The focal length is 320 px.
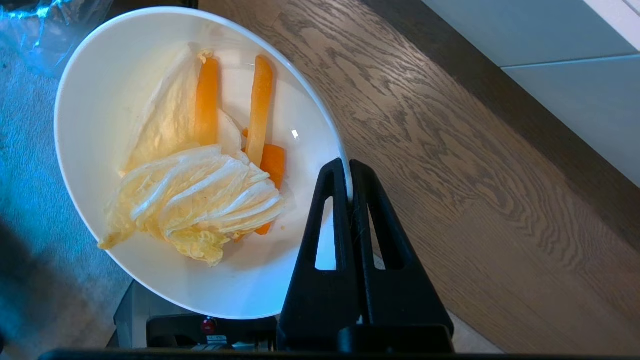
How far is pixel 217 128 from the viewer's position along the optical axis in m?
0.15

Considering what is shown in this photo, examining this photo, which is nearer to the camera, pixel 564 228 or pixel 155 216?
pixel 155 216

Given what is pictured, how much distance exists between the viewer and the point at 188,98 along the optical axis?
0.15 meters

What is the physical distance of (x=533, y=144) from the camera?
27.88 inches

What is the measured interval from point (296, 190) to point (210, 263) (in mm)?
54

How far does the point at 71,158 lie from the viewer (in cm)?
13.2

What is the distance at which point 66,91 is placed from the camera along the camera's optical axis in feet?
0.40

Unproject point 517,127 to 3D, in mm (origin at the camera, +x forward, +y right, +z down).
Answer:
(700, 426, -120)

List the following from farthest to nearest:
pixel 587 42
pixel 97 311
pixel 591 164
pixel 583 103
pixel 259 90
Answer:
pixel 97 311
pixel 591 164
pixel 583 103
pixel 587 42
pixel 259 90

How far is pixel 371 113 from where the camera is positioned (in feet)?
2.35

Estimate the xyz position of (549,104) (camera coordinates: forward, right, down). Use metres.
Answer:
(0.555, 0.395, -0.135)

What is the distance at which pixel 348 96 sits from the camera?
0.71m

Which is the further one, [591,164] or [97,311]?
[97,311]

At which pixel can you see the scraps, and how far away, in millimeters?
[200, 170], 141 millimeters

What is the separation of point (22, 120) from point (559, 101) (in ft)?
3.82

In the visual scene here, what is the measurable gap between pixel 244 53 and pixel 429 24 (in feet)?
2.08

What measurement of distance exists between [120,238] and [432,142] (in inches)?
26.91

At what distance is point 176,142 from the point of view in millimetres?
151
